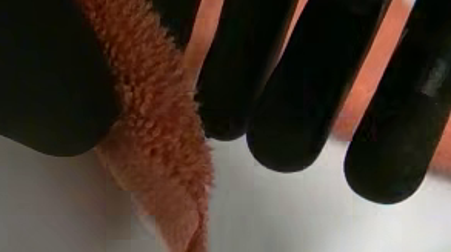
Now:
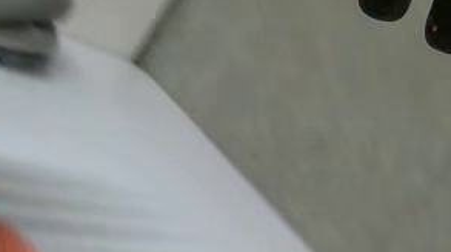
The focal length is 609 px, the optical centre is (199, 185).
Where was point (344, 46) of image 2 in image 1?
out of view
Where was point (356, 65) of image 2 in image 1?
out of view
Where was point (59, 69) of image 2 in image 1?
out of view
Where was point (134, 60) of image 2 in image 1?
out of view
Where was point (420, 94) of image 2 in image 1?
out of view
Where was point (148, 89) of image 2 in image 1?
out of view
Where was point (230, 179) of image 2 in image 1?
out of view
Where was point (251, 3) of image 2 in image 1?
out of view
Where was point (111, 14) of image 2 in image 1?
out of view
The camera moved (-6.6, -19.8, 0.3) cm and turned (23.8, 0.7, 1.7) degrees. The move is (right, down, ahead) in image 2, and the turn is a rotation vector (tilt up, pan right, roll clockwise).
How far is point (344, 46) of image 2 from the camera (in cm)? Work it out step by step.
Same point in image 1: out of view, so can't triangulate
Depth ≈ 73.1 cm
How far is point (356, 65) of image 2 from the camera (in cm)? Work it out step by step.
Same point in image 1: out of view, so can't triangulate
Depth ≈ 71.7 cm
